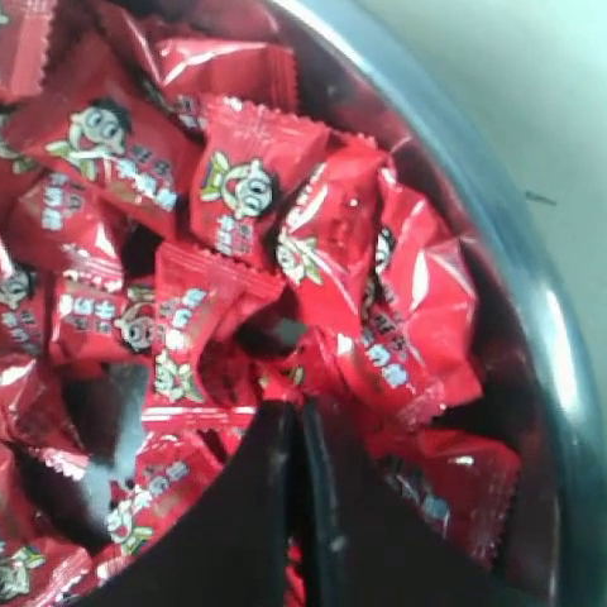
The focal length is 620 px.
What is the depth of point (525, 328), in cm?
9.6
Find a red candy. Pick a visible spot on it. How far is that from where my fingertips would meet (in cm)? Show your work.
Where the fingertips would meet: at (298, 442), depth ≈ 12.0 cm
Red candy: at (262, 151), depth ≈ 12.4 cm
Forward = object depth − fingertip depth = 12.4 − 12.0 = 0.4 cm
Right of the fingertips ≈ -0.7 cm
Down from the fingertips ≈ -5.7 cm
Total distance = √(forward² + right² + down²) = √(0.4² + (-0.7)² + (-5.7)²) = 5.8 cm
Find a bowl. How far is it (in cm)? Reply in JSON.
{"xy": [363, 85], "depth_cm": 10.5}
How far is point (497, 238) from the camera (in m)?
0.096
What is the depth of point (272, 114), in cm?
12.3
